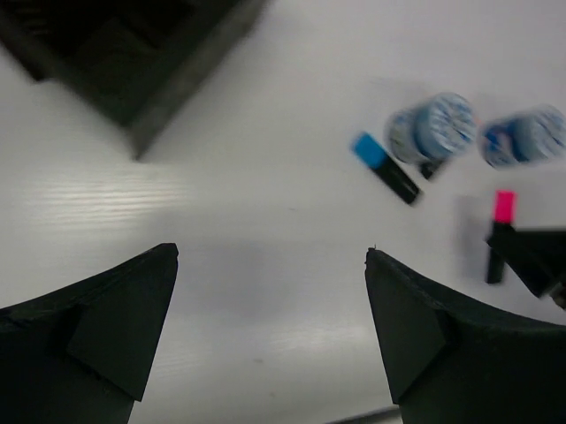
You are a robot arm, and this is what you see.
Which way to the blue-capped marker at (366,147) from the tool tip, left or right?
Right

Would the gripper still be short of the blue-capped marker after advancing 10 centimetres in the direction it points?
Yes

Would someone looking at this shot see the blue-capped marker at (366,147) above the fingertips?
Yes

